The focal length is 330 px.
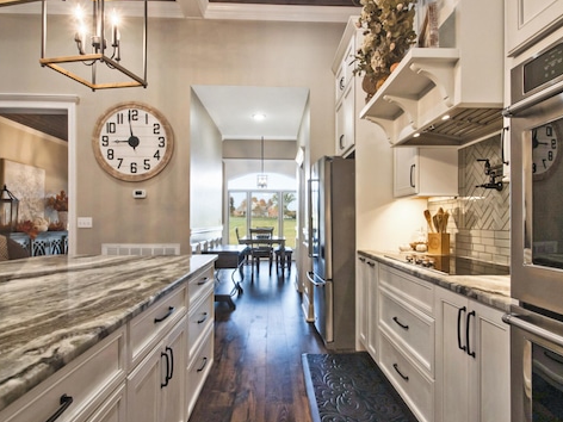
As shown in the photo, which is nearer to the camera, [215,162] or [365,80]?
[365,80]

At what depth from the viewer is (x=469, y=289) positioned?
1.20 meters

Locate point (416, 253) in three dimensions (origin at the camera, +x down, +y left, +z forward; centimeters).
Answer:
(31, -99, 233)

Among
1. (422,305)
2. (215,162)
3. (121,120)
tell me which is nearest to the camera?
(422,305)

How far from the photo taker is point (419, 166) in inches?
90.9

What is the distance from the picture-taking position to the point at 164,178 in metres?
3.72

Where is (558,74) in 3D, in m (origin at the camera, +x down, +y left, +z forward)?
(-0.34, -0.70, 0.81)

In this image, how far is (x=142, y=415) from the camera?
109 cm

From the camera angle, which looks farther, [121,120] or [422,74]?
[121,120]

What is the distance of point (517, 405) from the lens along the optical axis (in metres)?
0.93

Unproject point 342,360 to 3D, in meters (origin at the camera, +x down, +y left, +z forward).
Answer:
(1.21, -0.50, 2.58)

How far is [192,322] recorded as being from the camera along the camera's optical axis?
1787 millimetres

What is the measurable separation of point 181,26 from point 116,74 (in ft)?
2.92

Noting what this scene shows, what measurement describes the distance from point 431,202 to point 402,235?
0.37m

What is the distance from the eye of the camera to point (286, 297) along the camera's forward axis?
4757 mm

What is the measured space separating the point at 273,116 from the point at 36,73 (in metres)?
3.05

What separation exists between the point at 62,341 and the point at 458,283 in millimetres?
1318

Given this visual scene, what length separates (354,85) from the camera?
2889 millimetres

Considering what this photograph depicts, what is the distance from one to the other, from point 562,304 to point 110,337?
45.9 inches

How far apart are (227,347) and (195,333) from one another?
1.17m

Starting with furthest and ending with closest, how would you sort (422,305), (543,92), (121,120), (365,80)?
(121,120)
(365,80)
(422,305)
(543,92)

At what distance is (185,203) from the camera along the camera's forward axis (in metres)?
3.72

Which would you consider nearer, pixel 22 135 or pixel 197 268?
pixel 197 268
